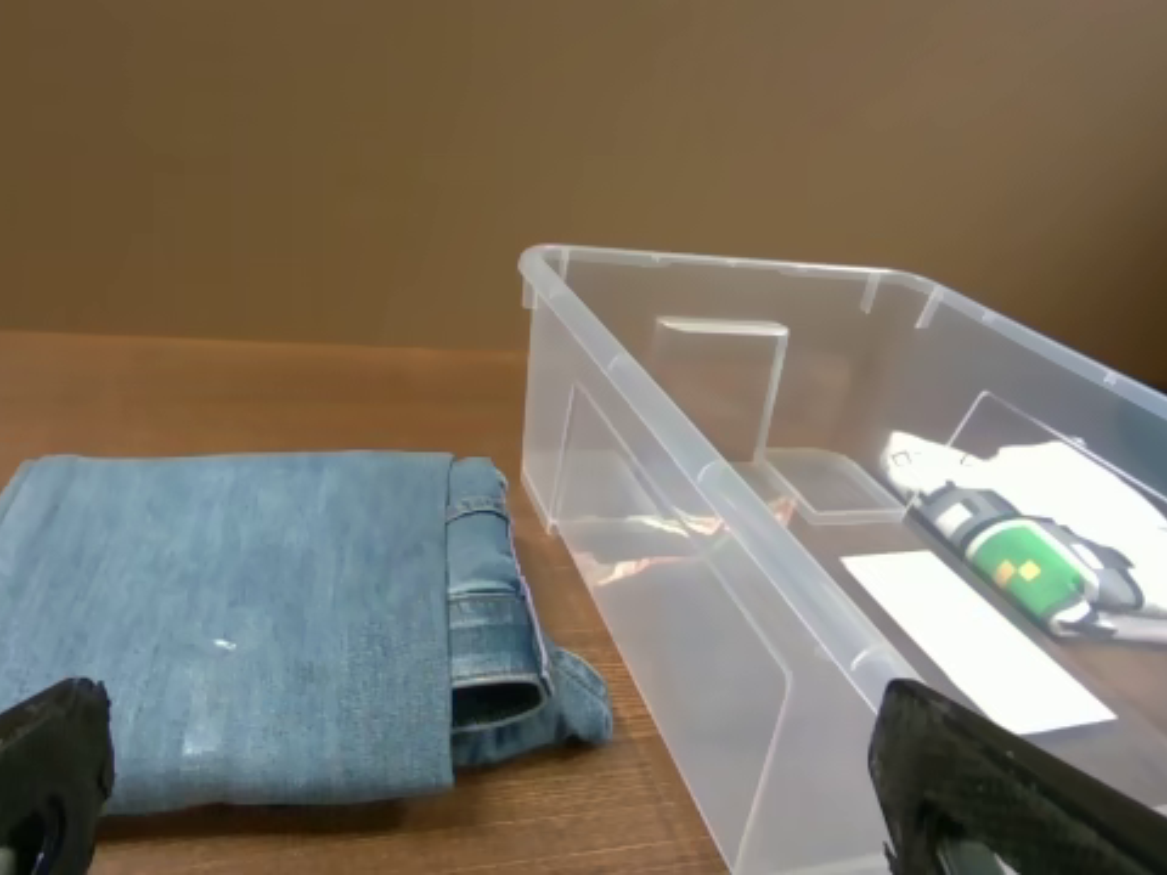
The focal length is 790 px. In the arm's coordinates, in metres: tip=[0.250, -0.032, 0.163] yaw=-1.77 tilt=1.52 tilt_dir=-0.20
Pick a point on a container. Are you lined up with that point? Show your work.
Container: at (735, 375)
Going straight down, the gripper lands: below the image
Gap right in the image ≈ 0.163 m
Gap up in the image ≈ 0.385 m
Image right, in the arm's axes = (cos(yaw), sin(yaw)) = (cos(-1.77), sin(-1.77)) = (-0.198, -0.980)
Image up, in the arm's axes = (-sin(yaw), cos(yaw)) = (0.980, -0.198)
Move = gap right × image right + gap up × image up = 0.163 × (-0.198, -0.980) + 0.385 × (0.980, -0.198) = (0.345, -0.236) m
Target = tip + move = (0.250, -0.032) + (0.345, -0.236) = (0.595, -0.268) m
Length of the move = √(0.345² + (-0.236)²) = 0.418 m
Lined up (within 0.02 m)? 0.418 ≥ 0.02, so no
